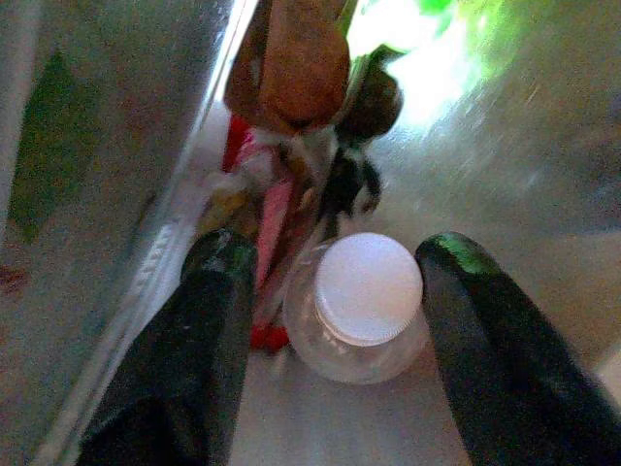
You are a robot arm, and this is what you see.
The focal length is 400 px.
Point x=298, y=438 sits 25.6 centimetres from the camera.
The estimated depth of point x=467, y=299 from the camera is 7.5 centimetres.
The straight-line distance between point x=409, y=267 and point x=298, y=438 is 20.3 centimetres.
The camera is separated from point x=409, y=267 by 10.0 centimetres.
Between point x=333, y=347 and point x=528, y=312, the nearer to the camera turns out to be point x=528, y=312.
Between point x=333, y=347 and point x=467, y=299, the distance is 4.4 centimetres.
The camera is separated from point x=447, y=280 by 8.7 centimetres.
